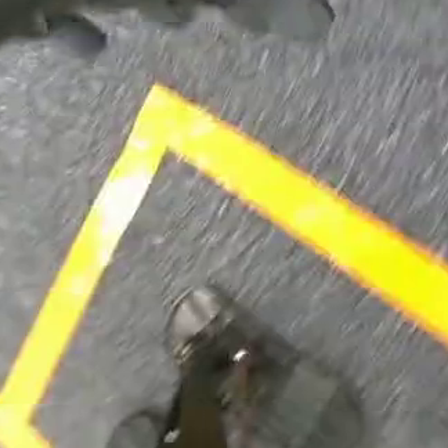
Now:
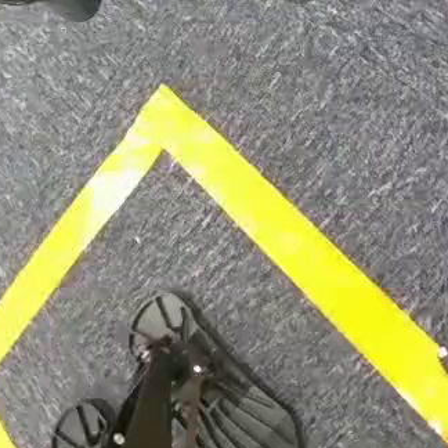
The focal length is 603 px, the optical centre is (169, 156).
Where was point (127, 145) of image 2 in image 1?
[132, 150]
